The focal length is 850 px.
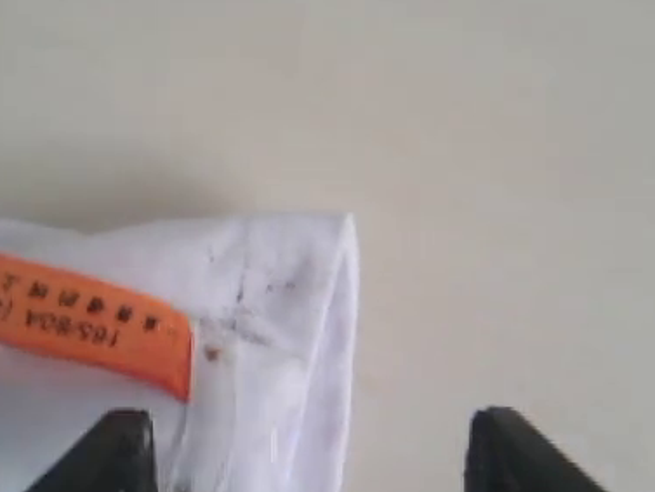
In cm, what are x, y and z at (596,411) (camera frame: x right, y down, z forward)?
(6.1, 3.7, 19.7)

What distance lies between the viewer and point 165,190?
0.639 ft

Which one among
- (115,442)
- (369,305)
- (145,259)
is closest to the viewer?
(115,442)

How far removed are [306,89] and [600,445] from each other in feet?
0.345

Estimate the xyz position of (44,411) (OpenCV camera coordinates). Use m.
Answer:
(-0.053, 0.031, 0.160)

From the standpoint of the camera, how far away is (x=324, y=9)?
8.05 inches

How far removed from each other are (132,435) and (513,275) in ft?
0.381

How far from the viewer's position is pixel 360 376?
19.2 cm

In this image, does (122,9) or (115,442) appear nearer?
(115,442)

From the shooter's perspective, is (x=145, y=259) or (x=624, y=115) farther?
(x=624, y=115)

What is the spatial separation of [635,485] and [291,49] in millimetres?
127

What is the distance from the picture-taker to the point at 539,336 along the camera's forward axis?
19.8cm

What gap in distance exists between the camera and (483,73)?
206mm

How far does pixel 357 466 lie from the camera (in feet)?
0.619

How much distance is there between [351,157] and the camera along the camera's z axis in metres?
0.200

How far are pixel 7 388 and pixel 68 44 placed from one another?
0.083 metres

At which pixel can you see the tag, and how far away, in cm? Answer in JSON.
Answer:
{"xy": [51, 317], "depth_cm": 15.3}

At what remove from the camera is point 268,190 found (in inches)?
7.75
